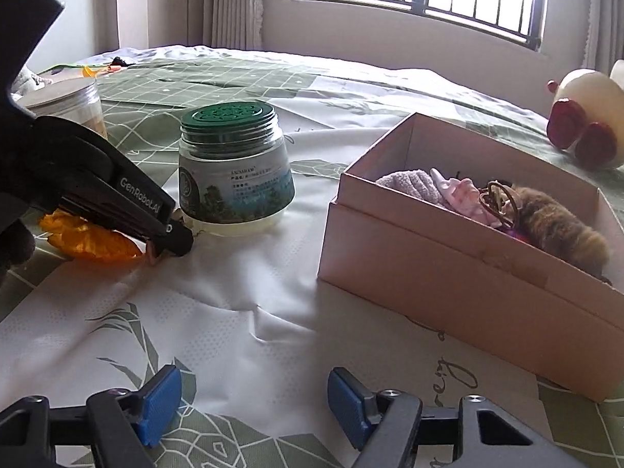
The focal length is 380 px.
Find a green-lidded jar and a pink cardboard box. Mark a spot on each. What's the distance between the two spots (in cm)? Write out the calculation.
Green-lidded jar: at (230, 171), depth ≈ 23.4 cm
Pink cardboard box: at (454, 297), depth ≈ 17.7 cm
Difference in the image plane ≈ 14.0 cm
Depth difference = 23.4 − 17.7 = 5.7 cm
Total distance = √(difference in the image plane² + depth difference²) = √(14.0² + 5.7²) = 15.1 cm
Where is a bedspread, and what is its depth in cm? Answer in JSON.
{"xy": [248, 297], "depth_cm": 21.2}
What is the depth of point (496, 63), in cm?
142.6
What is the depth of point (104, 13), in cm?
136.5
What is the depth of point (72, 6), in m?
1.200
